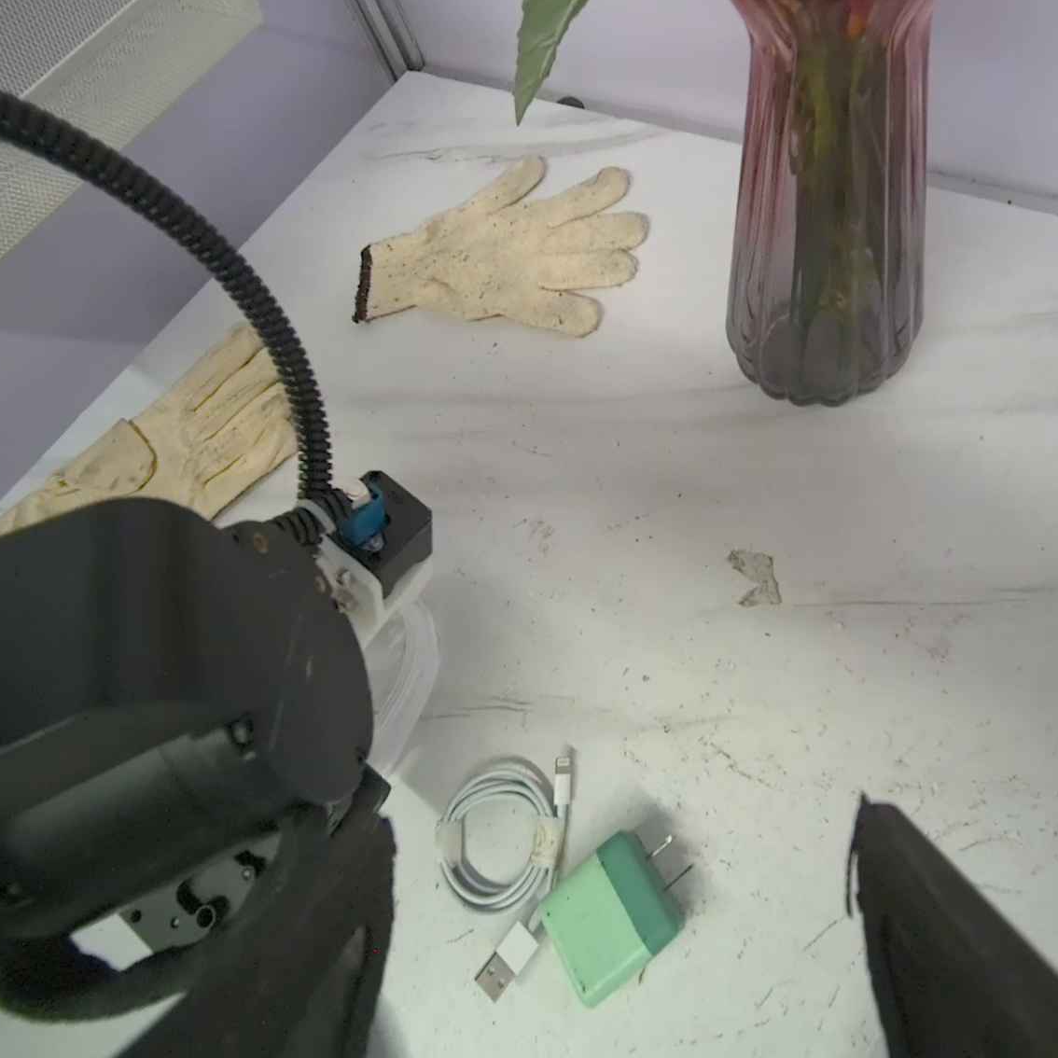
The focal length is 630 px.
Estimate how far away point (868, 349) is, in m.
0.320
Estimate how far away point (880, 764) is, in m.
0.273
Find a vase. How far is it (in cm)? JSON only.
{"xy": [828, 235], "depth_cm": 27.4}
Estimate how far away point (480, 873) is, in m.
0.290
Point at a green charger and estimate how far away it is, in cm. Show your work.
Position in the image: (611, 920)
Endpoints: (558, 955), (661, 878)
Span in the image = √((661 − 558)² + (955 − 878)²) = 129 px
True span ≈ 4.9 cm
Depth = focal length × true span / span in the image = 630 × 4.9 / 129 = 23.9 cm
